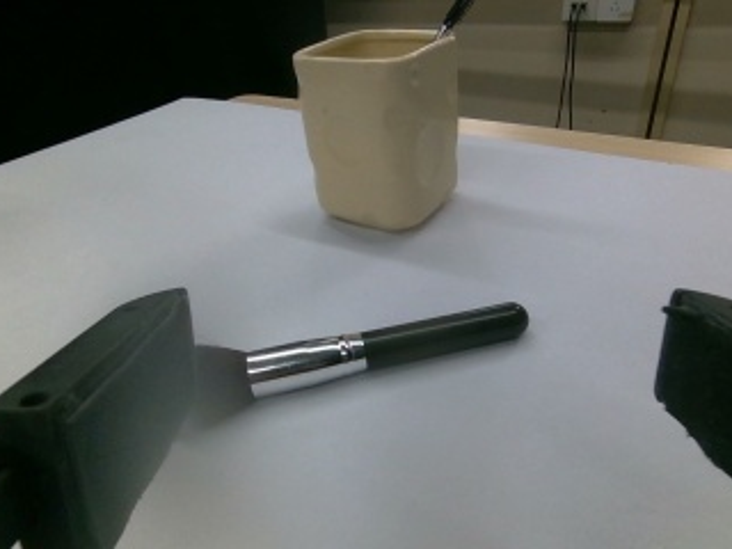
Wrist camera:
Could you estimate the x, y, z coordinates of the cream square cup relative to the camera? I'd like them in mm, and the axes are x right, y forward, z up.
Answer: (-3, 262, 105)
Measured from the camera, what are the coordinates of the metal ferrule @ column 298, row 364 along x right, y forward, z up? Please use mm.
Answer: (-36, 214, -39)
